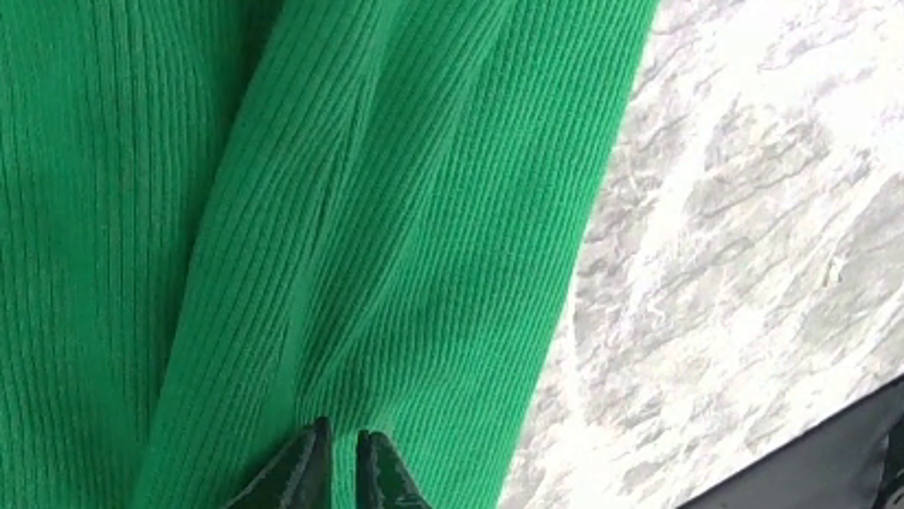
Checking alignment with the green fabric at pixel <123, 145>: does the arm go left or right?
Confirmed: left.
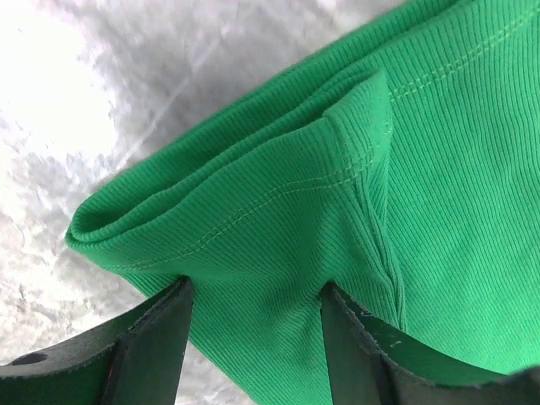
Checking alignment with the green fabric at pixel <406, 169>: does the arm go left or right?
Confirmed: right.
